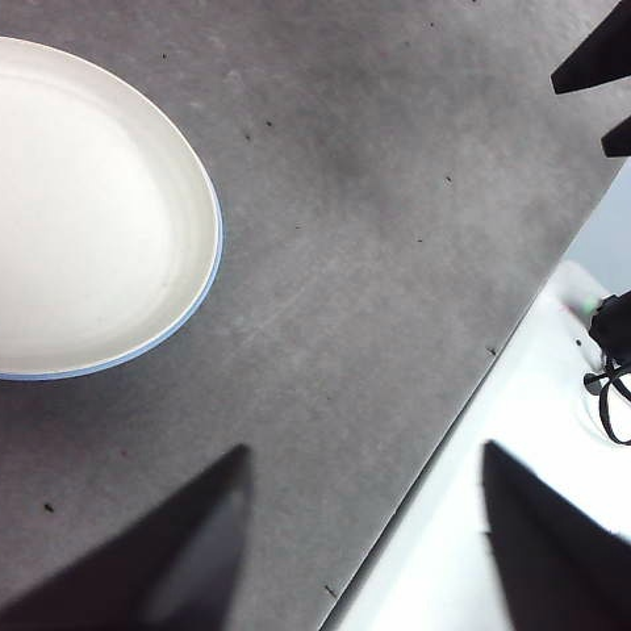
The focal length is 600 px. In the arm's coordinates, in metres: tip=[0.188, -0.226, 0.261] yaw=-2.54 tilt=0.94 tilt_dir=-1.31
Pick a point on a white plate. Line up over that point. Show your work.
White plate: pixel (58, 212)
Where the gripper would land: (186, 576)
Offset right in the image ≈ -0.097 m
Offset up in the image ≈ 0.164 m
Image right, in the arm's axes = (cos(yaw), sin(yaw)) = (cos(-2.54), sin(-2.54)) = (-0.824, -0.566)
Image up, in the arm's axes = (-sin(yaw), cos(yaw)) = (0.566, -0.824)
Move = offset right * image right + offset up * image up = -0.097 * (-0.824, -0.566) + 0.164 * (0.566, -0.824) = (0.173, -0.080) m
New position = tip + move = (0.188, -0.226) + (0.173, -0.080) = (0.361, -0.306) m
Distance to move = sqrt(0.173^2 + (-0.080)^2) = 0.191 m
Lined up before moving (within 0.02 m)? 0.191 >= 0.02, so no
